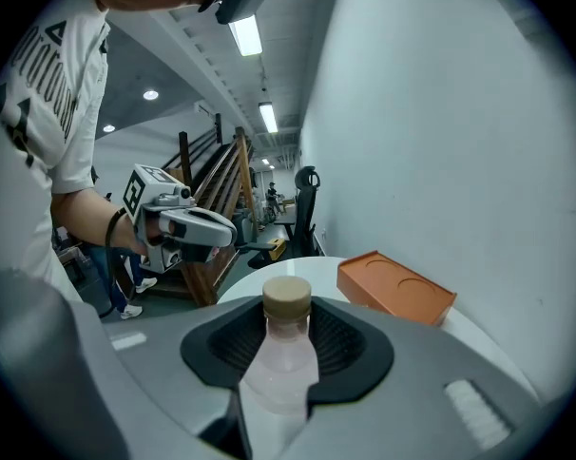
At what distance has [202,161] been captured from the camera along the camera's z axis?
11.007 ft

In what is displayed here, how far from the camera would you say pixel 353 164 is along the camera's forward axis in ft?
2.525

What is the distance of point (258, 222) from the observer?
3.376 meters

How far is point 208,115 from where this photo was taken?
11.833 feet

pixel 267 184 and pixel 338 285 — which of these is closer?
pixel 338 285

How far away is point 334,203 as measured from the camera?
1271 mm

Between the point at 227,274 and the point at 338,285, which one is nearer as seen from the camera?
the point at 338,285

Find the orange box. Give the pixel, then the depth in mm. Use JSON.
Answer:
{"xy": [396, 287], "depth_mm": 250}

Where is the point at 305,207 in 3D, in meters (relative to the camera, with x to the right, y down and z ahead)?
(0.130, -0.166, 1.049)

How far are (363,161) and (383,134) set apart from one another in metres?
0.207

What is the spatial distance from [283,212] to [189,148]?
10.021ft

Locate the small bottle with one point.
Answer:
(284, 359)

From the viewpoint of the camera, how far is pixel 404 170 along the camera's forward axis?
37.5cm

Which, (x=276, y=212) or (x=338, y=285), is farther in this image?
(x=276, y=212)

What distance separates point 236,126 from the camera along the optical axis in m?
2.425

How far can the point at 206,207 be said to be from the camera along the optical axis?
1395 mm

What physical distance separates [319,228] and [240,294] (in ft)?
5.784

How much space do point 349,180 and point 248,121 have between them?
2.904 metres

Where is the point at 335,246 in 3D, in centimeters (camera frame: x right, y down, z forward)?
(45.3, 16.1, 133.8)
